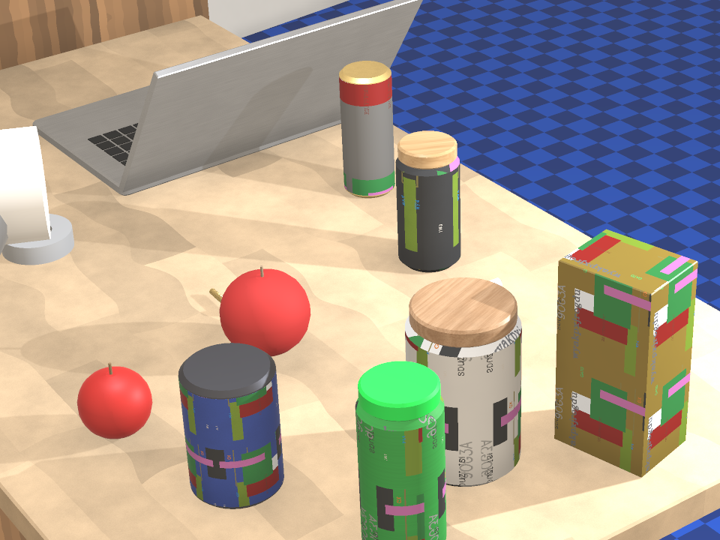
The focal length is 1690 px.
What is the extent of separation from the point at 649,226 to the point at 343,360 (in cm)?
210.3

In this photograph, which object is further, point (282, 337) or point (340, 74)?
point (340, 74)

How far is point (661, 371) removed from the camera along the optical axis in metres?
1.290

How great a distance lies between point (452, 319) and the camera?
4.145 ft

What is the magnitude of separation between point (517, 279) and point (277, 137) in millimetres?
385

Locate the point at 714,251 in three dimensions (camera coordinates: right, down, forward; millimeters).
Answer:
(709, -37, 3390)

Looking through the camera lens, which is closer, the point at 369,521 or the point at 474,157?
the point at 369,521

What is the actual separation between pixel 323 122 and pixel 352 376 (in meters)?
0.496

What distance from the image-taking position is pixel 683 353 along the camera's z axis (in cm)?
130.9

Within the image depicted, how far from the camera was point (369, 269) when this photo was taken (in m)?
1.621

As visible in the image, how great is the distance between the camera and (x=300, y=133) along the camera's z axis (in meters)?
1.878

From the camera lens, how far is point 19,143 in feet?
4.521

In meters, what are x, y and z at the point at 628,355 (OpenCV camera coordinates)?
(0.203, 0.065, 1.278)

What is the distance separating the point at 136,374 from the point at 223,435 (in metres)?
0.149

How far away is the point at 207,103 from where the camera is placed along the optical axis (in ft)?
5.589

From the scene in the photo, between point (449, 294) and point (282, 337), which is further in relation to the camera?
point (282, 337)

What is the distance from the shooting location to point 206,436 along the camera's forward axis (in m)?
1.273
